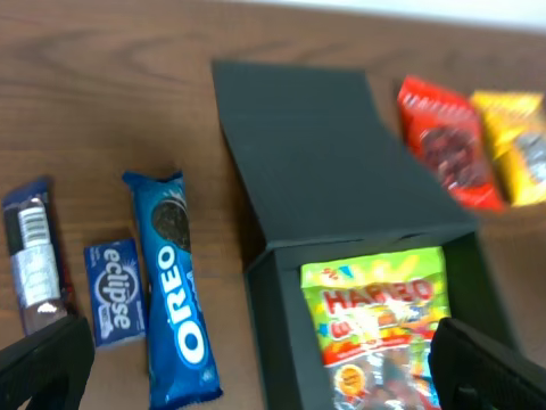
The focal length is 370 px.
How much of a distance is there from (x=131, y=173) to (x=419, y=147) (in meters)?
0.317

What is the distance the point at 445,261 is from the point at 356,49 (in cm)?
30.0

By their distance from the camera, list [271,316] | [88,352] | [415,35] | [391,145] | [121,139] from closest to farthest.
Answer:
[88,352] < [271,316] < [121,139] < [391,145] < [415,35]

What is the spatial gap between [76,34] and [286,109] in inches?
9.21

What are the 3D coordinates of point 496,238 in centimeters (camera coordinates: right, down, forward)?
(26.5, 4.0, 44.6)

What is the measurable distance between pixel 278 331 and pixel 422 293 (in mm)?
161

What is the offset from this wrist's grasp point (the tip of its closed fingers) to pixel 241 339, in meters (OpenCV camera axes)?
(-0.022, 0.081, 0.218)

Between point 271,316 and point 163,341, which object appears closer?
point 163,341

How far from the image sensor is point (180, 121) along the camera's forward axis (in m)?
0.373

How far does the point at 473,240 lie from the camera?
1.109ft

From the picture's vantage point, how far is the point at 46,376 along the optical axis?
0.075 m

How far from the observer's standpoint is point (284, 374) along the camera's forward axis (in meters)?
0.265

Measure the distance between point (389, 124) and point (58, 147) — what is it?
0.368 meters

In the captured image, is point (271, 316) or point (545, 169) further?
point (545, 169)

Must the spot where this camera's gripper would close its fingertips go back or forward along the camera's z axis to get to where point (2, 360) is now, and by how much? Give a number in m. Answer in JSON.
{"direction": "back", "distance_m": 0.029}

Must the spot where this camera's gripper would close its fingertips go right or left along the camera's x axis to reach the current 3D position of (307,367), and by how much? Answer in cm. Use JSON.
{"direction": "right", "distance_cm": 3.4}

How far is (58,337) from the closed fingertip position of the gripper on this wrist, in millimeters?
46

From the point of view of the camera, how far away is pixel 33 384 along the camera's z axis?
0.233ft

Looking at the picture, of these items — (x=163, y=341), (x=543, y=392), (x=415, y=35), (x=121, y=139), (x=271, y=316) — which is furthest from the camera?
(x=415, y=35)

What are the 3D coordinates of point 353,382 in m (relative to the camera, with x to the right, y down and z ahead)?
(0.067, 0.149, 0.313)

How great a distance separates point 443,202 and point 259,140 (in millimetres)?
180

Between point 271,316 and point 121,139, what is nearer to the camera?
point 271,316

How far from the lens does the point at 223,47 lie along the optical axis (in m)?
0.428

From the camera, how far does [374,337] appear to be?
324mm

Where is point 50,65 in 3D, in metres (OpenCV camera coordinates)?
(-0.219, -0.137, 0.351)

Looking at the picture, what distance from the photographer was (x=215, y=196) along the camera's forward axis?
35.4cm

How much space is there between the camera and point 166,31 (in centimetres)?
41.1
